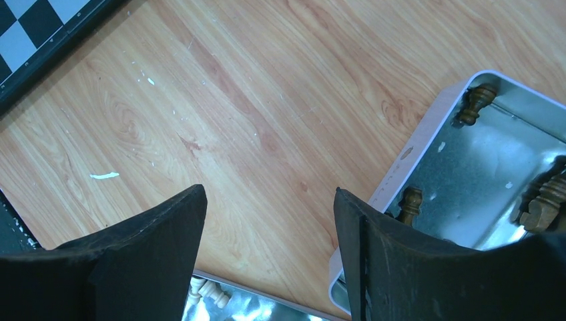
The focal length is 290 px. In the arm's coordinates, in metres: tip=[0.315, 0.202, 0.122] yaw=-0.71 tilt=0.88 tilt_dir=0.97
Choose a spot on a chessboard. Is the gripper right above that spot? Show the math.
Chessboard: pixel (42, 23)
Where the gripper would land: (291, 178)
Gap right in the picture ≈ -0.233 m
Gap up in the picture ≈ 0.147 m
Picture right, in the arm's axes = (cos(yaw), sin(yaw)) = (cos(-0.71), sin(-0.71)) = (0.758, -0.652)
Picture up, in the arm's axes = (-sin(yaw), cos(yaw)) = (0.652, 0.758)
Move = gap right · picture right + gap up · picture up = -0.233 · (0.758, -0.652) + 0.147 · (0.652, 0.758) = (-0.081, 0.263) m
New position = tip + move = (0.315, 0.202) + (-0.081, 0.263) = (0.234, 0.465) m
Distance to move = √((-0.081)² + 0.263²) = 0.275 m
Lined up (within 0.02 m)? 0.275 ≥ 0.02, so no
